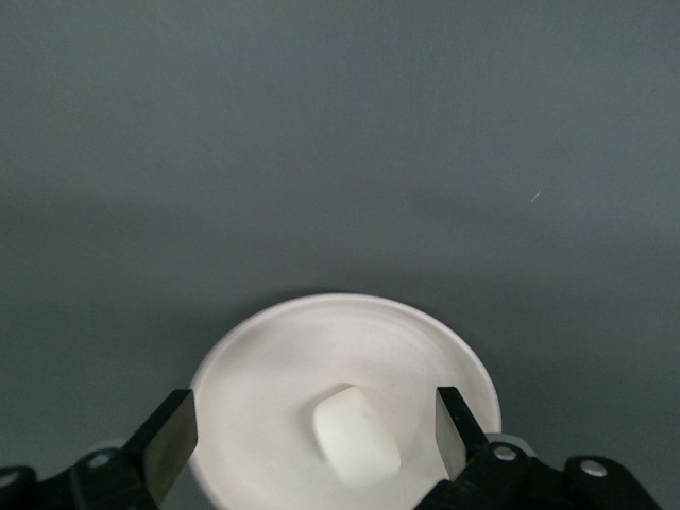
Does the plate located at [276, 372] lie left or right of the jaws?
The plate located at [276, 372]? left.

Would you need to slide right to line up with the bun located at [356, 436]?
yes

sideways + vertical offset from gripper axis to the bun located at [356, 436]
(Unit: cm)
To center the bun located at [356, 436] on the tool axis, the gripper moves 1.9 cm to the right and 6.8 cm down.

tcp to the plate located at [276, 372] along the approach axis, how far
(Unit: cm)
That'd be 10.2 cm.

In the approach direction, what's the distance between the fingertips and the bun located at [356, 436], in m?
It's 0.111 m.

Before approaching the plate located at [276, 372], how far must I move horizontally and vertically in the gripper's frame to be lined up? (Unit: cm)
Shift 3.3 cm to the left and 2.0 cm down.

